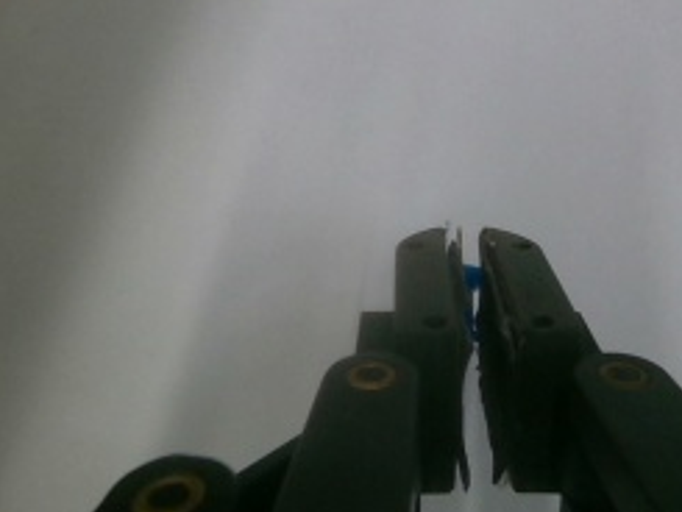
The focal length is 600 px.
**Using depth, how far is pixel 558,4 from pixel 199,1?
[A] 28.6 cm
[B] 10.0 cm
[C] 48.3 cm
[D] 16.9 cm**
[B]

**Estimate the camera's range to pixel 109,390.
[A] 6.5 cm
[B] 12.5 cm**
[B]

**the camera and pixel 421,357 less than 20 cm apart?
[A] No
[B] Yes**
[B]

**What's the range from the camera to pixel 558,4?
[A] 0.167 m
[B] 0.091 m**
[A]

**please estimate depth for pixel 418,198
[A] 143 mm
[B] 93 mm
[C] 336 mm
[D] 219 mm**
[A]

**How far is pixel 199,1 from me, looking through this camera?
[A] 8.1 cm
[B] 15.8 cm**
[B]

